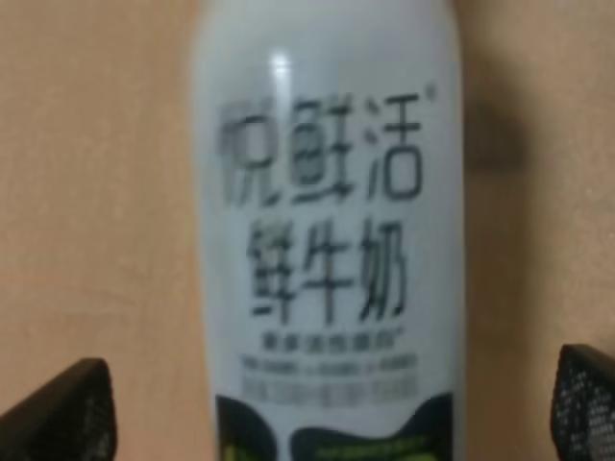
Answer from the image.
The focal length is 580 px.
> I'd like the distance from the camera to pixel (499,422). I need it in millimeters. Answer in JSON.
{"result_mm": 164}
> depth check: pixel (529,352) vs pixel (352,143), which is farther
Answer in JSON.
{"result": "pixel (529,352)"}
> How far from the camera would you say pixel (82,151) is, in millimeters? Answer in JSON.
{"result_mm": 163}
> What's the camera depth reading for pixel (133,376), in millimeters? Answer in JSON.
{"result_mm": 166}
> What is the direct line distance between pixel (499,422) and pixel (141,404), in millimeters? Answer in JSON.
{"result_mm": 100}
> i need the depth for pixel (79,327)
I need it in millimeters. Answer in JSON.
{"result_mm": 165}
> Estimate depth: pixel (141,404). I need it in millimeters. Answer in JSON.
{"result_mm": 166}
